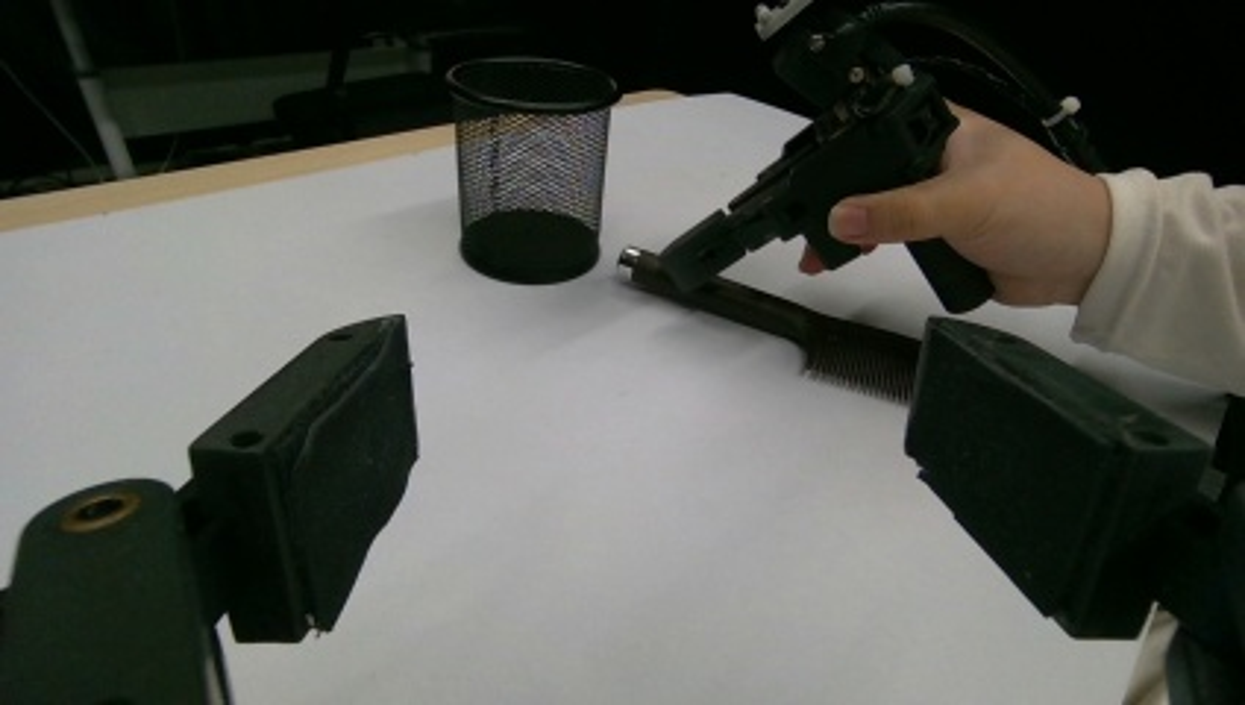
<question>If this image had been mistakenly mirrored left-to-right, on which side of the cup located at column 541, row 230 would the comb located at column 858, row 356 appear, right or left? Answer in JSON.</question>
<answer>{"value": "left"}</answer>
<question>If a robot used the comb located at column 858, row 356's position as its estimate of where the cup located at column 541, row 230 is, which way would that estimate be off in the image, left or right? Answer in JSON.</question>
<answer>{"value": "right"}</answer>
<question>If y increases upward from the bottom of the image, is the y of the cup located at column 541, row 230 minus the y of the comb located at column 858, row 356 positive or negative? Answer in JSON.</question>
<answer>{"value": "positive"}</answer>
